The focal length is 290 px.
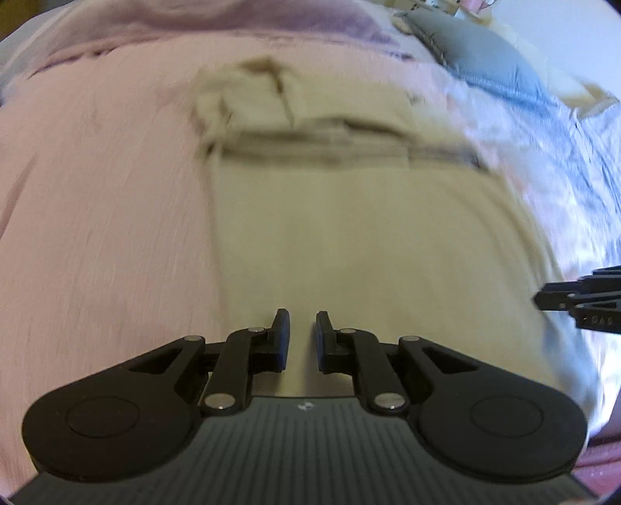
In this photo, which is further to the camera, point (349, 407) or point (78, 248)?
point (78, 248)

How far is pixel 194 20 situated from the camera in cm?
36.1

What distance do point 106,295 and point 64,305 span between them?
34mm

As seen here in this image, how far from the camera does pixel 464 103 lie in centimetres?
44.6

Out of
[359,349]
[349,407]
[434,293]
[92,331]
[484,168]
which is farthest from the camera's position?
[484,168]

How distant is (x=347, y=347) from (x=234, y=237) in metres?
0.115

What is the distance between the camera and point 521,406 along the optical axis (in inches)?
1.92

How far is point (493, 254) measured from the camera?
226mm

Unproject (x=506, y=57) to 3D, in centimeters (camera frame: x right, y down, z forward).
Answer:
(57.9, -56.2, 53.8)

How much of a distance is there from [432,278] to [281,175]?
0.140 metres

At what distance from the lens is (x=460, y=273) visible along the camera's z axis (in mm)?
206

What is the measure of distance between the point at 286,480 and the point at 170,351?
59 millimetres

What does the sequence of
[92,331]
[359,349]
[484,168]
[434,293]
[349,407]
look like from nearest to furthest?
[349,407] < [359,349] < [92,331] < [434,293] < [484,168]

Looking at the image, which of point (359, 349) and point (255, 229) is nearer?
point (359, 349)

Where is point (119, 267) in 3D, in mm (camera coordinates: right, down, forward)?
(-120, 9, 160)

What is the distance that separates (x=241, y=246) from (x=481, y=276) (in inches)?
7.47

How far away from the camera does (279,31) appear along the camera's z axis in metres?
0.426

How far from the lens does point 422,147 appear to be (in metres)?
0.291

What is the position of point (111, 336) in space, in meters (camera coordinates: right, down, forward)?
(-0.111, 0.048, 0.136)

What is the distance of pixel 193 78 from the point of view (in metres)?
0.301

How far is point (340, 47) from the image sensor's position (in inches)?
17.57

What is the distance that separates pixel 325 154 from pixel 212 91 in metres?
0.156
